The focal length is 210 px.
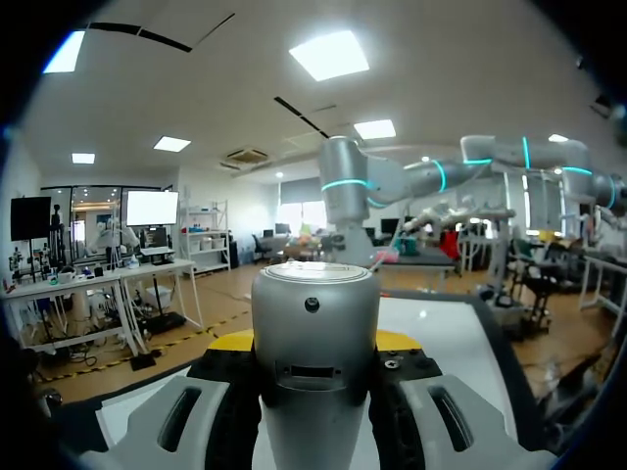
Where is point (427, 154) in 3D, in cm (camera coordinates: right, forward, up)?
(225.9, 359.0, 182.2)

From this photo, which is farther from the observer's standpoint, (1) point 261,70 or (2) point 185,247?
(2) point 185,247

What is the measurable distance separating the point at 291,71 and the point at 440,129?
253.1 cm

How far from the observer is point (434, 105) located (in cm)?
198.1

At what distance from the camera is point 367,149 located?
3725mm

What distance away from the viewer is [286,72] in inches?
62.25

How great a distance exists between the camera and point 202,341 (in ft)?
5.260

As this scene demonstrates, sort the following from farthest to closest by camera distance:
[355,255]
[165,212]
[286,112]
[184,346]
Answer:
[286,112] > [165,212] > [184,346] > [355,255]

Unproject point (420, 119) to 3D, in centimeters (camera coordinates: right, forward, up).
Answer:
(154.7, 246.0, 185.0)

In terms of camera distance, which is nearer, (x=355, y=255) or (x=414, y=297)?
(x=355, y=255)

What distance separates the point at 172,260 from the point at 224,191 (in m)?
3.699

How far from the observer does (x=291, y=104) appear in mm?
2224

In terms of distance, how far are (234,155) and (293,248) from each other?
2796 millimetres

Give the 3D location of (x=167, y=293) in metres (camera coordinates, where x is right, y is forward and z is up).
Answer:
(-2.013, 2.167, -0.680)

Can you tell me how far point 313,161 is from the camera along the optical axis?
4339mm

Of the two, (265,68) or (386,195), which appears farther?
(265,68)

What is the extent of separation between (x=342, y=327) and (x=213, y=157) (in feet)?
15.386

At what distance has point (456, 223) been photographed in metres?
1.403

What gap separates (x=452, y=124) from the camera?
2367mm

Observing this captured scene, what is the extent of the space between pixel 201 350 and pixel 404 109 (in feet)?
11.972

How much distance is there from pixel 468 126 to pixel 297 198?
177.22 inches

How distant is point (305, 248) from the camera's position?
94.92 inches

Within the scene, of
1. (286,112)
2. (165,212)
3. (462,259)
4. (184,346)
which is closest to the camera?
(184,346)
